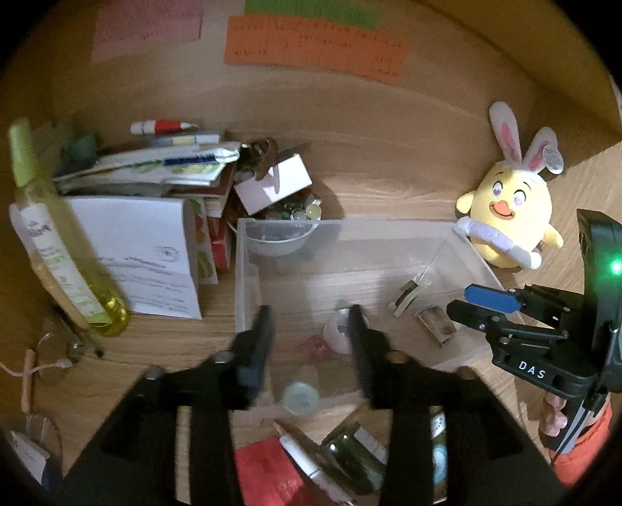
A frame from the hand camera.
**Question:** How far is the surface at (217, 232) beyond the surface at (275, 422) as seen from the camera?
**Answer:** 6.2cm

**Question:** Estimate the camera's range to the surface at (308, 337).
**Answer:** 21.7cm

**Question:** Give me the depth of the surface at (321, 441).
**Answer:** 14.7cm

